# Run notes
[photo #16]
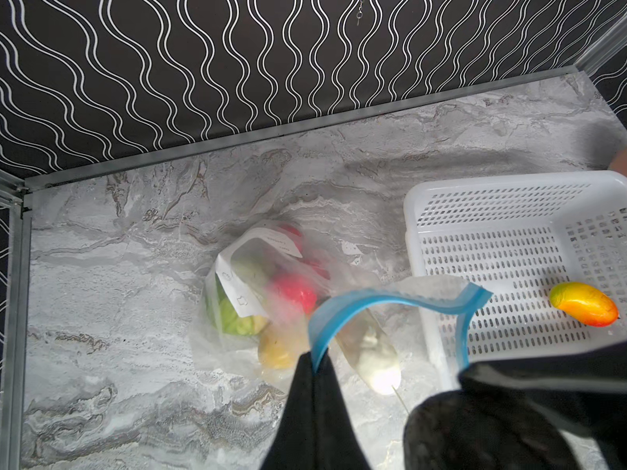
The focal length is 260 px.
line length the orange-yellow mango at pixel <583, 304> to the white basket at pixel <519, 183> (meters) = 0.190
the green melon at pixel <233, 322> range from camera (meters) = 0.321
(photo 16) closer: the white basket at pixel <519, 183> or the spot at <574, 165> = white basket at pixel <519, 183>
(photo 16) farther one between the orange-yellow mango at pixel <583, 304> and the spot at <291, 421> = orange-yellow mango at pixel <583, 304>
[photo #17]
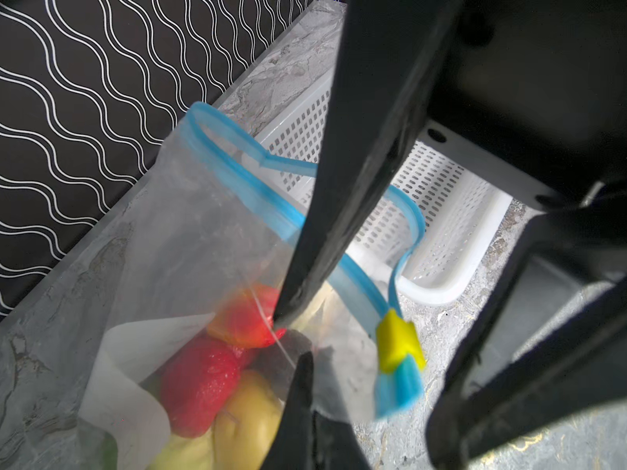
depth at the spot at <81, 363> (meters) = 0.316
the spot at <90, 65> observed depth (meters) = 0.334
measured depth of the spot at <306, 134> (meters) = 0.359
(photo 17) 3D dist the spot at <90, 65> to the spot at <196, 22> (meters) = 0.189
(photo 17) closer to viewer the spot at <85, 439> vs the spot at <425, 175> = spot at <85, 439>
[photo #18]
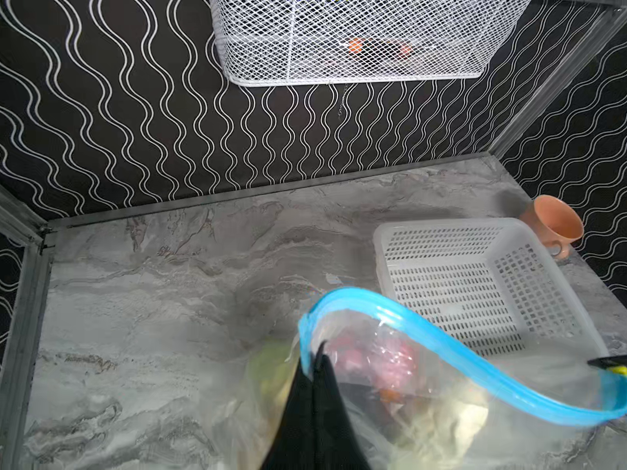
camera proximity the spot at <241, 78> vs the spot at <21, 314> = spot at <241, 78>
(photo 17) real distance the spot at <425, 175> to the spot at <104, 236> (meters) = 0.481
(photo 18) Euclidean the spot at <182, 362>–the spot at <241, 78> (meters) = 0.390
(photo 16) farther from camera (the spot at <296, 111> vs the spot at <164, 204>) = spot at <296, 111>
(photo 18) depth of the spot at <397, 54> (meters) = 0.322
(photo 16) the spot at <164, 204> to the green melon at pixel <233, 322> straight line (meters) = 0.229
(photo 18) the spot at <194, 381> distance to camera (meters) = 0.410
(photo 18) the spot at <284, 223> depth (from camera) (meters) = 0.568
